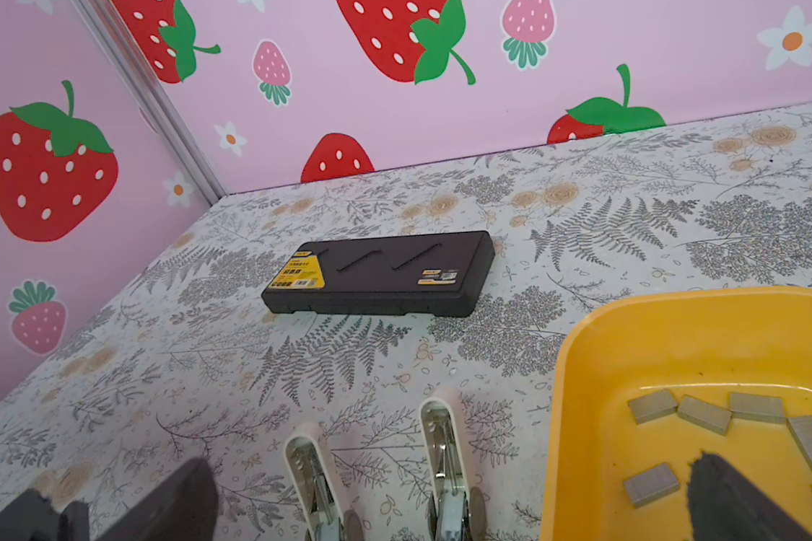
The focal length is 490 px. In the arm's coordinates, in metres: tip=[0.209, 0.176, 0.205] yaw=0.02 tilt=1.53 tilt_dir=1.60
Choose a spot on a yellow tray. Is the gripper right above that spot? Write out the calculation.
Yellow tray: at (744, 309)
Where the gripper would land: below the picture
Error right in the picture ≈ 0.129 m
Error up in the picture ≈ 0.154 m
Picture right, in the arm's axes = (cos(yaw), sin(yaw)) = (cos(0.02), sin(0.02)) = (1.000, 0.020)
Picture up, in the arm's axes = (-sin(yaw), cos(yaw)) = (-0.020, 1.000)
Move = error right × picture right + error up × picture up = 0.129 × (1.000, 0.020) + 0.154 × (-0.020, 1.000) = (0.126, 0.157) m
Goal = tip + move = (0.209, 0.176) + (0.126, 0.157) = (0.335, 0.333) m
Distance to move = √(0.126² + 0.157²) = 0.201 m
Lined up (within 0.02 m)? 0.201 ≥ 0.02, so no
